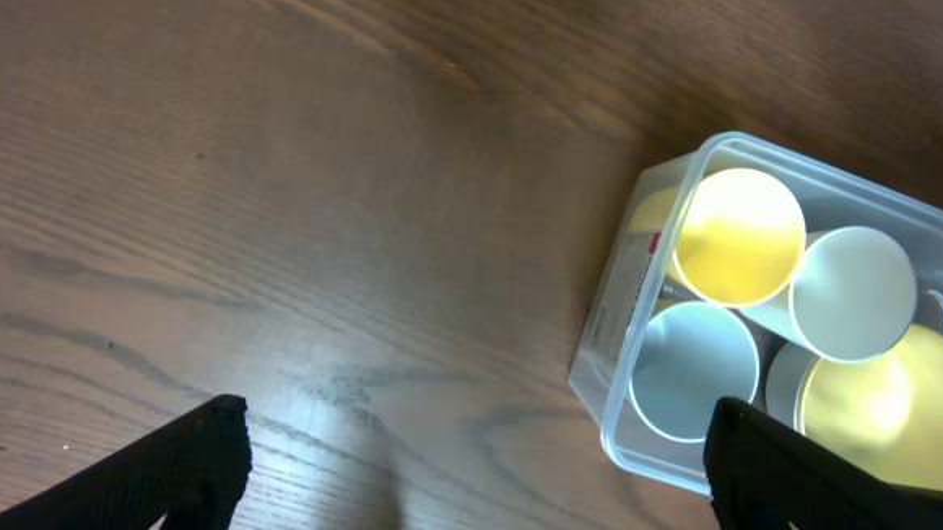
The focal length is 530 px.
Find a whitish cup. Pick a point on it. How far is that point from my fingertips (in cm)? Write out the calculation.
Where the fingertips would meet: at (466, 424), depth ≈ 9.5 cm
Whitish cup: at (852, 290), depth ≈ 29.6 cm
Ahead = object depth − fingertip depth = 29.6 − 9.5 = 20.1 cm
Right of the fingertips ≈ 21.7 cm
Down from the fingertips ≈ -0.4 cm
Straight-line distance = √(ahead² + right² + down²) = √(20.1² + 21.7² + (-0.4)²) = 29.6 cm
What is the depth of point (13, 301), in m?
0.318
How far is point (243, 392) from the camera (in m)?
0.339
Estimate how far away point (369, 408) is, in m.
0.351
